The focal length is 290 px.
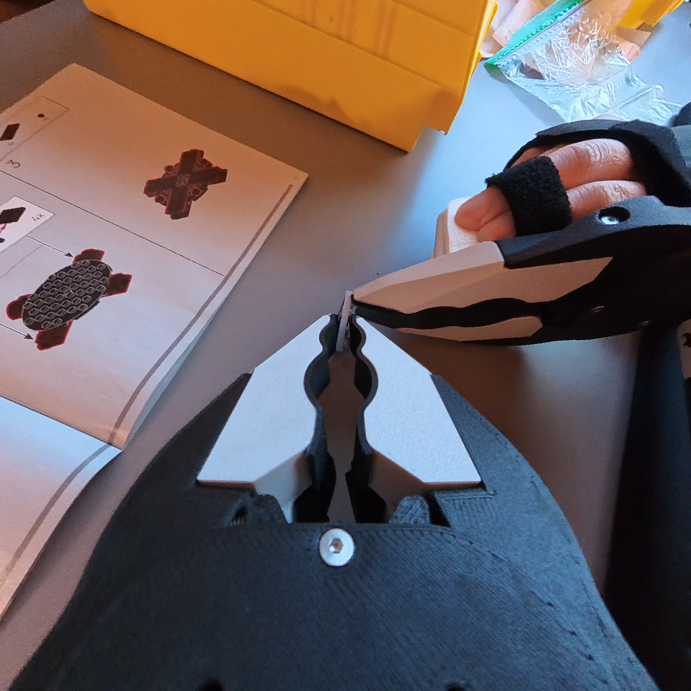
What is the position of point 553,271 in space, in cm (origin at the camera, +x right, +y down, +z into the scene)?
(8.3, -3.0, 11.6)

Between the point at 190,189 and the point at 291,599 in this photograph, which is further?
the point at 190,189

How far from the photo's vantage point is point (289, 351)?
0.352ft

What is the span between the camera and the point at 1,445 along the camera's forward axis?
0.389ft

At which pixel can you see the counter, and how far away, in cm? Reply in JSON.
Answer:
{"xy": [374, 209], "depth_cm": 20.6}

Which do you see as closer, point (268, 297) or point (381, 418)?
point (381, 418)

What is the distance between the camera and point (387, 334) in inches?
6.93

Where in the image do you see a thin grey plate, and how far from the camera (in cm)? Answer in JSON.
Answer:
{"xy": [342, 334], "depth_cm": 13.9}

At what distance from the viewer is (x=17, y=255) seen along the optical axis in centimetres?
15.0

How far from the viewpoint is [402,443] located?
73 millimetres

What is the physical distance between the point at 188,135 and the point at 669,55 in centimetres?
59.5

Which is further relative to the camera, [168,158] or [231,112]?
[231,112]

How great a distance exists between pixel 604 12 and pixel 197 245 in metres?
0.485

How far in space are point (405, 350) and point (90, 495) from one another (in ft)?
0.545

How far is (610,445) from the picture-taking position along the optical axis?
177 millimetres

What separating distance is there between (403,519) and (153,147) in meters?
0.250

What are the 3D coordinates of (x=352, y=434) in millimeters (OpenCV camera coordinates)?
(4, 47, 153)

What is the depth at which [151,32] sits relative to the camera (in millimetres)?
215

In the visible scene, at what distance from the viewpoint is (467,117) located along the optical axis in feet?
0.849
